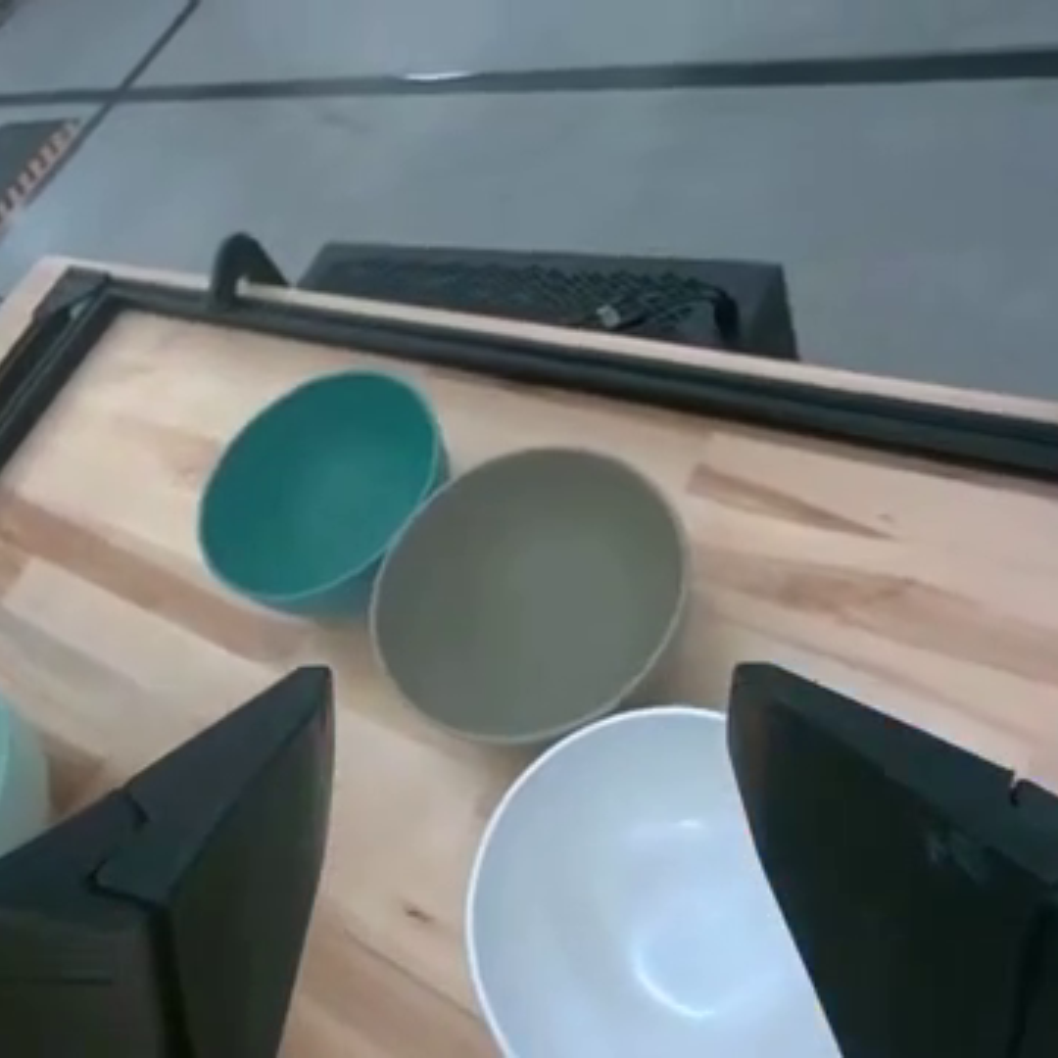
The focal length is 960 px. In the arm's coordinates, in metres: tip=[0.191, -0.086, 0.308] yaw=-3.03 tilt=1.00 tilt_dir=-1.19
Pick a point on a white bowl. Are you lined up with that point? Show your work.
White bowl: pixel (659, 886)
Spot straight below the gripper: (789, 1023)
Offset right in the picture: about -0.040 m
Offset up in the picture: about 0.052 m
Picture right, in the arm's axes = (cos(yaw), sin(yaw)) = (cos(-3.03), sin(-3.03)) = (-0.994, -0.111)
Picture up, in the arm's axes = (-sin(yaw), cos(yaw)) = (0.111, -0.994)
Move = offset right * picture right + offset up * picture up = -0.040 * (-0.994, -0.111) + 0.052 * (0.111, -0.994) = (0.046, -0.047) m
Goal = tip + move = (0.191, -0.086) + (0.046, -0.047) = (0.237, -0.133) m
Length of the move = sqrt(0.046^2 + (-0.047)^2) = 0.066 m
Lined up (within 0.02 m)? 0.066 >= 0.02, so no
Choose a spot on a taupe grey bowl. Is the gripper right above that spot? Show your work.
Taupe grey bowl: pixel (533, 592)
Spot straight below the gripper: (789, 1023)
Offset right in the picture: about -0.085 m
Offset up in the picture: about 0.196 m
Picture right, in the arm's axes = (cos(yaw), sin(yaw)) = (cos(-3.03), sin(-3.03)) = (-0.994, -0.111)
Picture up, in the arm's axes = (-sin(yaw), cos(yaw)) = (0.111, -0.994)
Move = offset right * picture right + offset up * picture up = -0.085 * (-0.994, -0.111) + 0.196 * (0.111, -0.994) = (0.106, -0.185) m
Goal = tip + move = (0.191, -0.086) + (0.106, -0.185) = (0.297, -0.271) m
Length of the move = sqrt(0.106^2 + (-0.185)^2) = 0.213 m
Lined up (within 0.02 m)? 0.213 >= 0.02, so no
